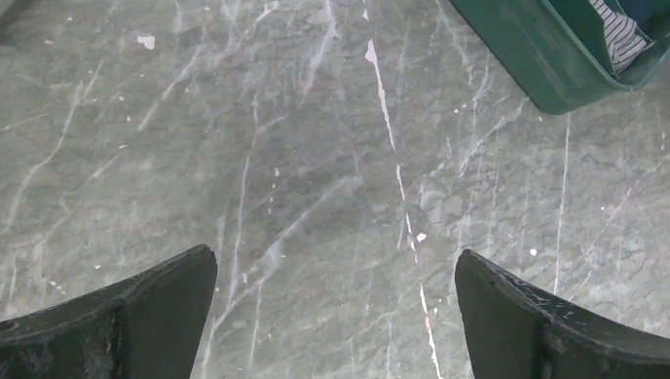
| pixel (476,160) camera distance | 0.374 m. |
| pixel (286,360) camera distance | 0.298 m. |
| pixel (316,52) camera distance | 0.354 m. |
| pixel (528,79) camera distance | 0.387 m. |
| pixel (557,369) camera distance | 0.073 m. |
